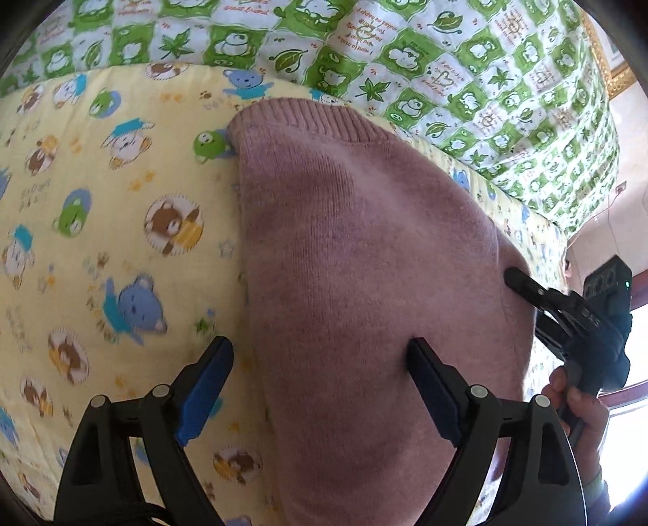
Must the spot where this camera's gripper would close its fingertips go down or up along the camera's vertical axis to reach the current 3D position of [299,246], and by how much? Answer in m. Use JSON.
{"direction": "up", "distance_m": 0.046}

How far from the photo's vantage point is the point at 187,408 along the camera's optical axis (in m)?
0.065

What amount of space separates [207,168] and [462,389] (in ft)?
0.505

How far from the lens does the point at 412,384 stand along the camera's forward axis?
10.7cm

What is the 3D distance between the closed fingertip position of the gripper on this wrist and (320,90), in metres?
0.178

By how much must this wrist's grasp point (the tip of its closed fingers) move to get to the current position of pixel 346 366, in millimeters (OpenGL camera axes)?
(12, -4, 32)

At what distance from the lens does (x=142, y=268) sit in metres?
0.098

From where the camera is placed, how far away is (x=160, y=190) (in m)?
0.104

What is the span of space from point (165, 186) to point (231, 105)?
0.214ft

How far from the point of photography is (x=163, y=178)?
10.5cm

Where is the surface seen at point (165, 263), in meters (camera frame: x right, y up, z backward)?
(-0.074, 0.004, -0.103)

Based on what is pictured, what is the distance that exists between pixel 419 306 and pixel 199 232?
115 mm

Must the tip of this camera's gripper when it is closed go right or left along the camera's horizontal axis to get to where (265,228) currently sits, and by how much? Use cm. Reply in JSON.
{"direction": "left", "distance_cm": 2.4}

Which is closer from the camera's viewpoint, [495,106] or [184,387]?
[184,387]

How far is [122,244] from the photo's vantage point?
0.094 meters

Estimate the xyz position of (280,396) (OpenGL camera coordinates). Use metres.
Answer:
(-0.017, -0.055, -0.101)

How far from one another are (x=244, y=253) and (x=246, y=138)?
2.31 inches

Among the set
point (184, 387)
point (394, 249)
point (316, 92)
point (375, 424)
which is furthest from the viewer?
point (316, 92)

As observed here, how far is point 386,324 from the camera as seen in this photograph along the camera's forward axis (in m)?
0.107

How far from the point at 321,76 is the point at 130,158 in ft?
0.469

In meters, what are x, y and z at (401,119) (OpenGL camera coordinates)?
(0.076, 0.142, -0.190)

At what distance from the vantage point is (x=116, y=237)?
0.093 m

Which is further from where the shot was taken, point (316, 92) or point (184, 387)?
point (316, 92)

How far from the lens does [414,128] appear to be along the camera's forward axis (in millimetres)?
200

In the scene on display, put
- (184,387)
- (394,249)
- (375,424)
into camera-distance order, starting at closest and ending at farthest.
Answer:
(184,387) < (375,424) < (394,249)

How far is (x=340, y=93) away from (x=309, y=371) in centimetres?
19.5

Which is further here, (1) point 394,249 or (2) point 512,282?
(2) point 512,282
